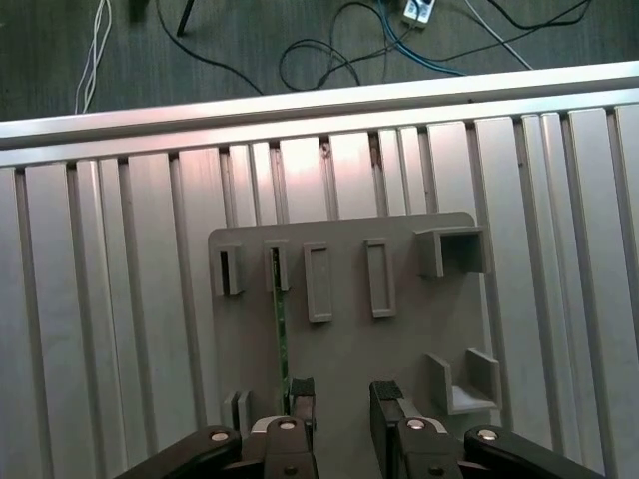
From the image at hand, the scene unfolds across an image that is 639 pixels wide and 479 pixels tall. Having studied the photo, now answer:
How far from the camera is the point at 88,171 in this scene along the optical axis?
307 mm

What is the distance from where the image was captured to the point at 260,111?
0.311 meters

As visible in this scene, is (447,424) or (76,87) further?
(76,87)

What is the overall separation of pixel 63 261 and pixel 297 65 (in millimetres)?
1019

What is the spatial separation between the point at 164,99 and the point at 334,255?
105.2 cm

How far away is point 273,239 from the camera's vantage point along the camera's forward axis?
11.84 inches

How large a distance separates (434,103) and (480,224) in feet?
0.345

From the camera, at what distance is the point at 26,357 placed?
30.0 centimetres

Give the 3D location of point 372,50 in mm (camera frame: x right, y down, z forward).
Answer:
(163, -577, 1163)

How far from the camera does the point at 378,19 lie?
1165 millimetres

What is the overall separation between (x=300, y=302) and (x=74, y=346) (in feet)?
0.581

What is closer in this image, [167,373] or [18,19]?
[167,373]

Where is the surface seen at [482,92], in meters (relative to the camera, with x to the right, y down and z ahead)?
(0.134, -0.124, 0.319)

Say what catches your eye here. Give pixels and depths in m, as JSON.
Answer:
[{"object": "grey fixture plate", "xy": [349, 348], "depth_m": 0.301}]

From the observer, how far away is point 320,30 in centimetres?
115.9

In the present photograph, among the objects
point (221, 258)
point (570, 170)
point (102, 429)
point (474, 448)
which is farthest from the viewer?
point (570, 170)

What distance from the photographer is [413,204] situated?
315 millimetres

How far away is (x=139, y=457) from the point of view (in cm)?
30.1
